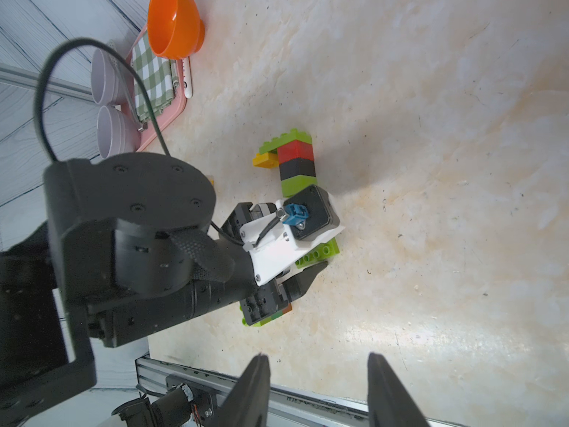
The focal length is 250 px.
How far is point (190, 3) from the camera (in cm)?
38.6
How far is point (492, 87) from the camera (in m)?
0.200
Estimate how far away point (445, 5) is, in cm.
21.6
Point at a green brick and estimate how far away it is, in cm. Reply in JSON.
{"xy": [296, 135], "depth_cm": 28.7}
